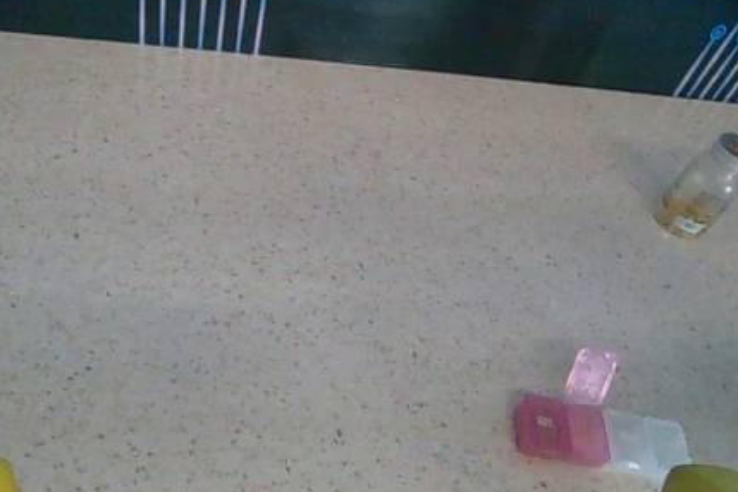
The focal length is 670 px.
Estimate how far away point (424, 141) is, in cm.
63.5
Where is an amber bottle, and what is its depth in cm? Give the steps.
Location: (706, 183)
Opposite edges: (688, 163), (730, 206)
Span in pixels = sqrt((730 - 688)^2 + (206 - 163)^2) = 60 px
True span: about 5.2 cm
Distance = focal length * true span / span in pixels = 670 * 5.2 / 60 = 58.1 cm
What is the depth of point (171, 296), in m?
0.465
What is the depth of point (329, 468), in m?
0.409
